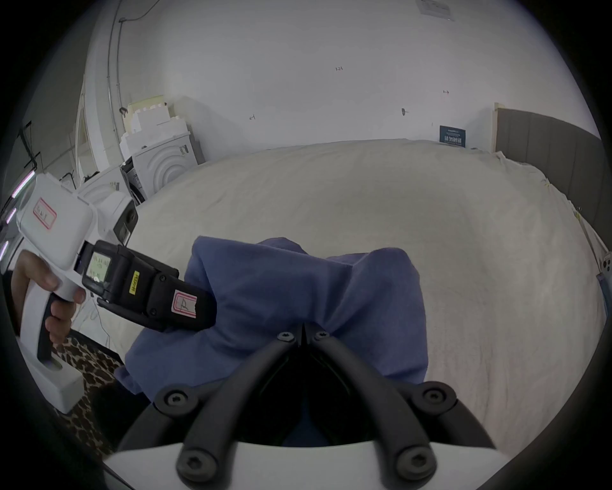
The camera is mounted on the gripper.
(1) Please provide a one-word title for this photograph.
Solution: Robotics
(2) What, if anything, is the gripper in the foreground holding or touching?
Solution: Apparently a piece of fabric
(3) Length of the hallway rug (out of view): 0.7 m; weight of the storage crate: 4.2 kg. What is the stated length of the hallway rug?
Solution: The stated length of the hallway rug is 0.7 m.
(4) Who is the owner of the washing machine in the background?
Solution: The photograph does not show this.
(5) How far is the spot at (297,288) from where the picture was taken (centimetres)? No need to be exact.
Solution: 12 cm
